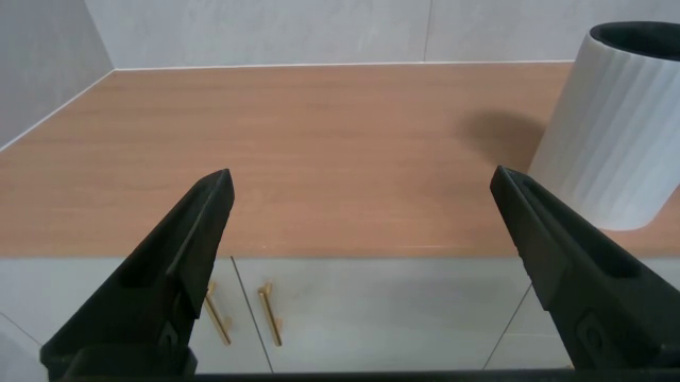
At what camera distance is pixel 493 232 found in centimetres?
41.9

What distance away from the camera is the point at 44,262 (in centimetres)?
41.9

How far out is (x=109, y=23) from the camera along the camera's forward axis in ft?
2.65

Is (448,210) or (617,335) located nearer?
(617,335)

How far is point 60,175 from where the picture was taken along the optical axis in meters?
0.53

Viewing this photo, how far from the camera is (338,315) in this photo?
52.1 cm

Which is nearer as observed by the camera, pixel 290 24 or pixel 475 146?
pixel 475 146

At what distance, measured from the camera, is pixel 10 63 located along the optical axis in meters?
0.62

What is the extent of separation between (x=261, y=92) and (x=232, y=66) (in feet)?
0.64

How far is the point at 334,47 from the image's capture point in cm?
84.6

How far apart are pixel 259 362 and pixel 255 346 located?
0.08 meters

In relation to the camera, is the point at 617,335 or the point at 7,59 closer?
the point at 617,335

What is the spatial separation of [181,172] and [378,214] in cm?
31.4

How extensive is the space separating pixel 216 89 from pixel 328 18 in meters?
0.31

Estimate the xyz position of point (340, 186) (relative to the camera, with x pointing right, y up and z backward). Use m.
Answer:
(0.001, 0.011, -0.496)

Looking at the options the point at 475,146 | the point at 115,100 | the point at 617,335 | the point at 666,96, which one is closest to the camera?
the point at 617,335

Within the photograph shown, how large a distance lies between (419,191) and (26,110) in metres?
0.75

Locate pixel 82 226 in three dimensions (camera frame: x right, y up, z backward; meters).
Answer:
(-0.339, -0.043, -0.445)

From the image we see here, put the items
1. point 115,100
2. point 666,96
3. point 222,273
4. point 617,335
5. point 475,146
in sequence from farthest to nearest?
point 115,100
point 475,146
point 222,273
point 666,96
point 617,335

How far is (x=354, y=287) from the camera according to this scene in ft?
1.51

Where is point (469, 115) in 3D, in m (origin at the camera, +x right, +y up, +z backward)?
(0.247, 0.151, -0.655)

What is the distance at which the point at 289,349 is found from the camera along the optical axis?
0.62 metres

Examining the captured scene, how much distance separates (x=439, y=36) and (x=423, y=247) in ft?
2.07
